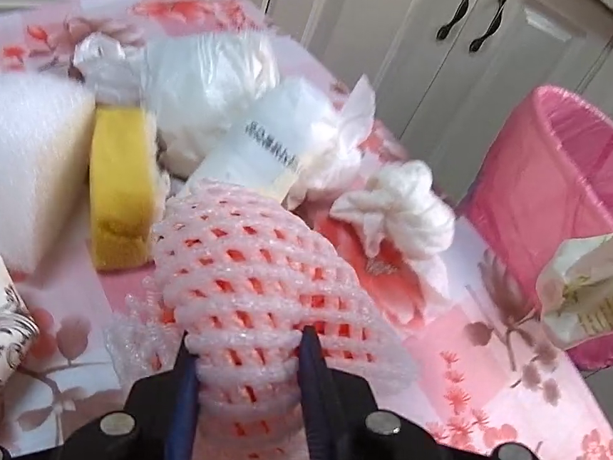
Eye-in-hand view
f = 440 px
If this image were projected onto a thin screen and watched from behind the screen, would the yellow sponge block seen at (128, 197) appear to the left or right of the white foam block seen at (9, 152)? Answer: left
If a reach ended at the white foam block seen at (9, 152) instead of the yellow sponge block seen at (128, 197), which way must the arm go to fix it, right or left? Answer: right
